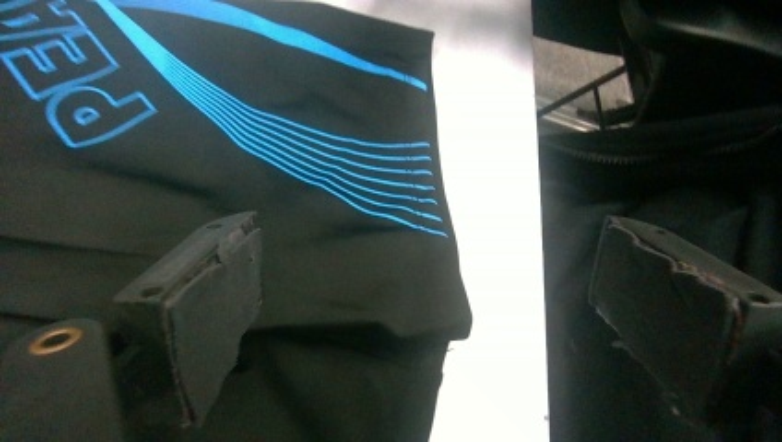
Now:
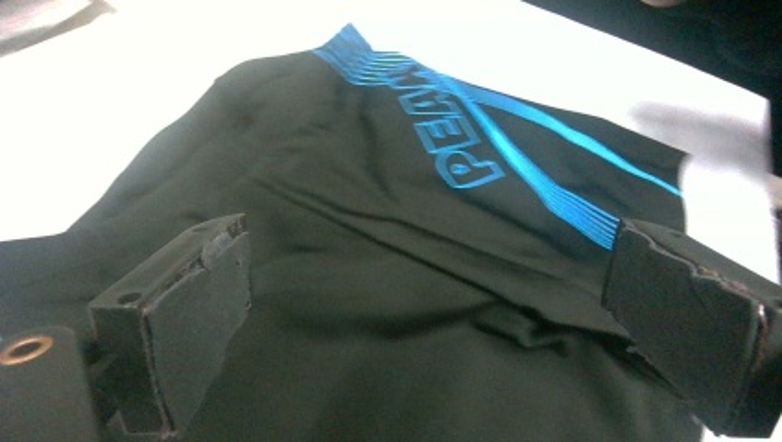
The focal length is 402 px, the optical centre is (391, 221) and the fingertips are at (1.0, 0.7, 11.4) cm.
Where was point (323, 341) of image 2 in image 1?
out of view
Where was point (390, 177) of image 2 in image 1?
out of view
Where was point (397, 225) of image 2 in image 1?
out of view
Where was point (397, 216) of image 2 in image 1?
out of view
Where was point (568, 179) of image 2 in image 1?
[274, 96]
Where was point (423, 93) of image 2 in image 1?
[24, 3]
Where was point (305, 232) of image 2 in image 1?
out of view
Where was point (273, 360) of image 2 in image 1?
out of view
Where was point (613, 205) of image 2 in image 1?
[336, 120]
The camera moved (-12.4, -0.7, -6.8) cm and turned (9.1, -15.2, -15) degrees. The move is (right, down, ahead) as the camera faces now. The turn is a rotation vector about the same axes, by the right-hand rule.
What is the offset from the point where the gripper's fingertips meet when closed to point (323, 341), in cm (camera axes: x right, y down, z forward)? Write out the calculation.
Match in image 1: out of view, so can't triangulate
Estimated depth: about 19.9 cm
Right of the camera = (x - centre x) * depth / focal length = (323 - 391) * 19.9 / 402 = -3.4 cm
Down from the camera = (y - centre y) * depth / focal length = (341 - 221) * 19.9 / 402 = 5.9 cm
Offset = (right, down, depth) - fingertips = (-3.4, 5.9, 19.9) - (1.0, 0.7, 11.4) = (-4.4, 5.2, 8.5) cm
Between the fingers? no
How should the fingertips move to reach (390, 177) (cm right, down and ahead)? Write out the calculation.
Match in image 1: out of view, so can't triangulate
Estimated depth: about 27.1 cm
Right of the camera = (x - centre x) * depth / focal length = (390 - 391) * 27.1 / 402 = -0.1 cm
Down from the camera = (y - centre y) * depth / focal length = (177 - 221) * 27.1 / 402 = -3.0 cm
Offset = (right, down, depth) - fingertips = (-0.1, -3.0, 27.1) - (1.0, 0.7, 11.4) = (-1.1, -3.7, 15.7) cm
Between the fingers? no
